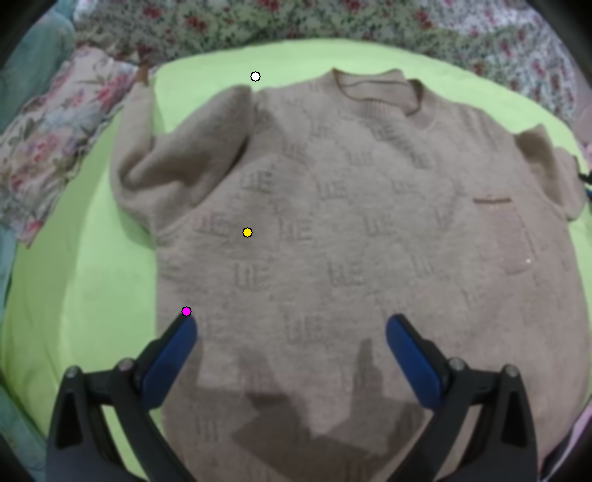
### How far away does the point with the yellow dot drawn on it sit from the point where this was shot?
163mm.

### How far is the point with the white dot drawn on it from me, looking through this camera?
258mm.

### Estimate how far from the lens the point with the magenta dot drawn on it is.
142mm.

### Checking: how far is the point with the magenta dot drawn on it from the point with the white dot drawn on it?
313mm.

